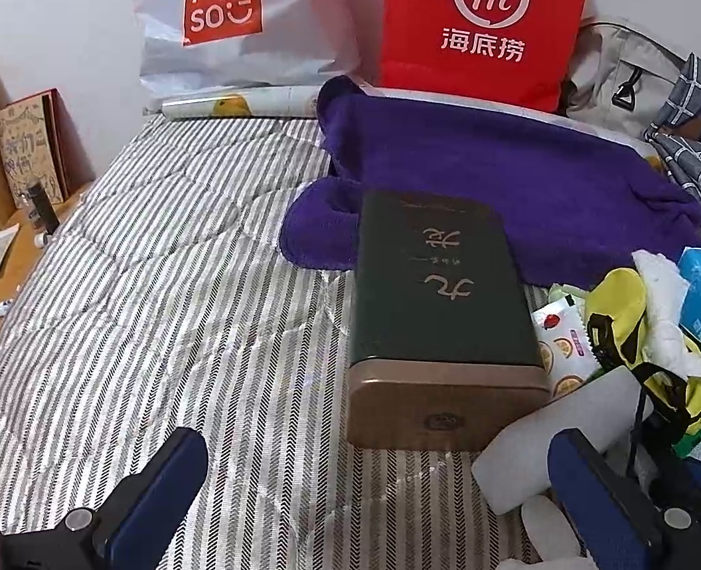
How far away from the viewer does the spot at <341, 104> sit? In mm, please. No need to be exact.
Answer: The spot at <341, 104> sits about 364mm away.
What is the distance between the camera and the spot at <220, 94>? In mm, please. No need to be exact.
Answer: Depth: 395mm.
Which of the spot at <380, 239> and the spot at <579, 475> is the camera farther from?
Answer: The more distant is the spot at <380, 239>.
What's the camera depth reading for the spot at <124, 192>? In mm, please. No need to be exact.
Answer: It's about 329mm away.
